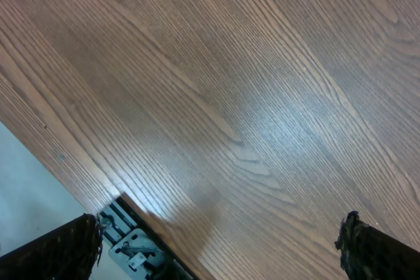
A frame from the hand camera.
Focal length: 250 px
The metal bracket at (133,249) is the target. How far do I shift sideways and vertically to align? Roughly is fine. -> left: 5 inches / down: 10 inches
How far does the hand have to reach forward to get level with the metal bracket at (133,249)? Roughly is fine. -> 8 inches
